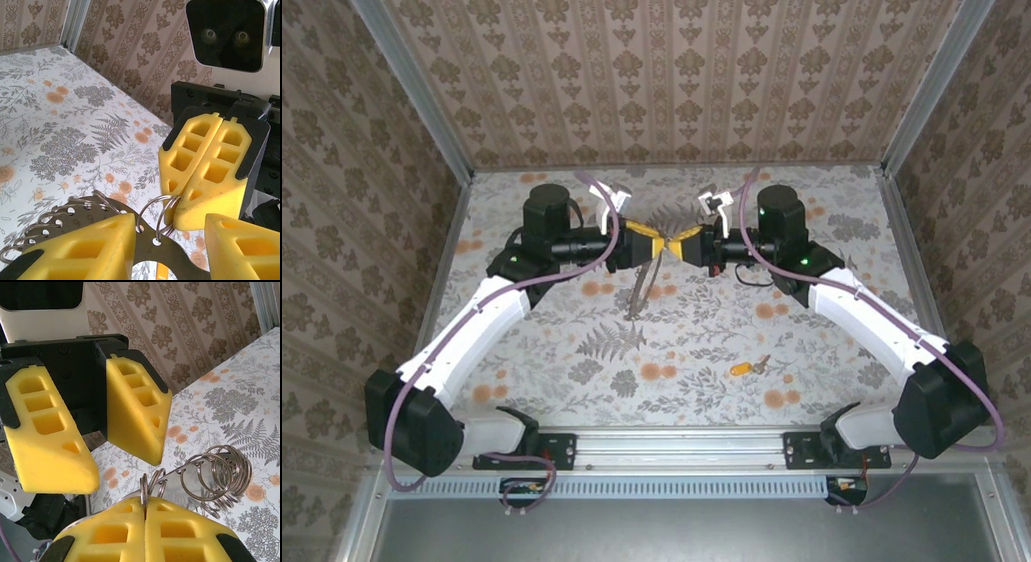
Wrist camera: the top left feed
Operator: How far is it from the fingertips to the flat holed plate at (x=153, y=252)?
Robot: The fingertips are 17 mm from the flat holed plate at (x=153, y=252).
